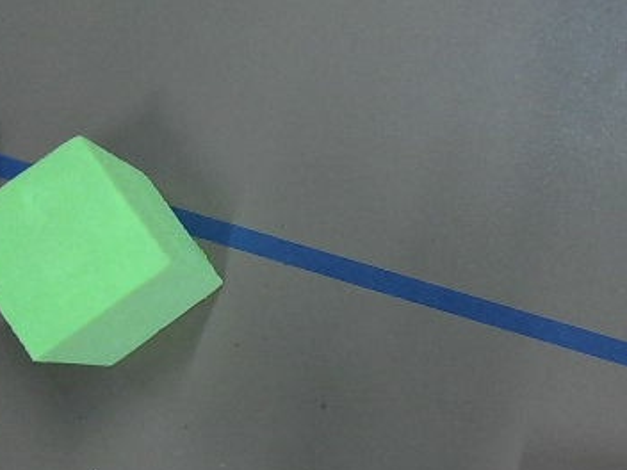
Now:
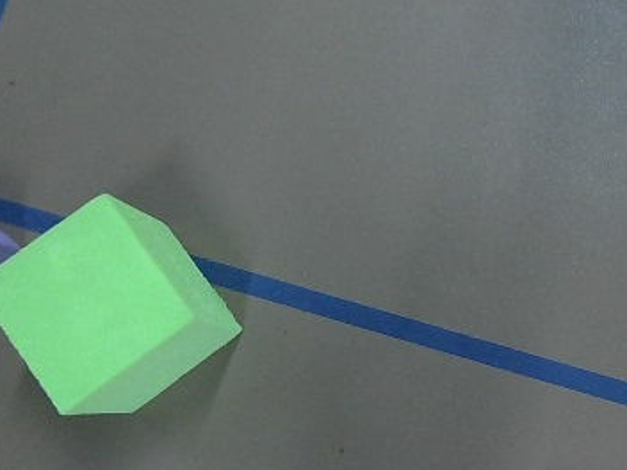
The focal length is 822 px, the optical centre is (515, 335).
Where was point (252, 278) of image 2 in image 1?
[235, 231]
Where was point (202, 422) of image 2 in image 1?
[181, 376]
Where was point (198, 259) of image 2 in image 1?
[178, 209]
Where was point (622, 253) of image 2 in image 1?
[611, 208]
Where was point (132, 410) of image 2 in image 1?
[110, 363]
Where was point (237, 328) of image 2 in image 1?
[218, 280]
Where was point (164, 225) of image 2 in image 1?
[140, 171]
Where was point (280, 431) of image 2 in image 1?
[261, 386]
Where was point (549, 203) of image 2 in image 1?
[537, 156]
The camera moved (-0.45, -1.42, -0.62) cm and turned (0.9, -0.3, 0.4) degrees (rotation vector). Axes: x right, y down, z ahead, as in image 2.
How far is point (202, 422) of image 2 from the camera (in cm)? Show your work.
In image 1: (181, 376)
Lens distortion: small
Corrected for the turn = (181, 376) rotated by (-0.9, 0.3, -0.4) degrees = (186, 391)
Shift in y = 391 - 422 = -31 px
Pixels from centre = 391 - 335 = 56 px
Depth = (focal length * move down - pixels from centre * move ahead) / shift = (822 * (-1.42) - 56 * (-0.62)) / (-31) = (-1167.24 - (-34.72)) / (-31) = -1132.52 / (-31) = 36.5 cm
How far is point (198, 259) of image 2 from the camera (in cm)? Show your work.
In image 1: (178, 209)
Lens distortion: small
Corrected for the turn = (178, 209) rotated by (-0.9, 0.3, -0.4) degrees = (183, 225)
Shift in y = 225 - 259 = -34 px
Pixels from centre = 225 - 335 = -110 px
Depth = (focal length * move down - pixels from centre * move ahead) / shift = (822 * (-1.42) - (-110) * (-0.62)) / (-34) = (-1167.24 - 68.2) / (-34) = -1235.44 / (-34) = 36.3 cm
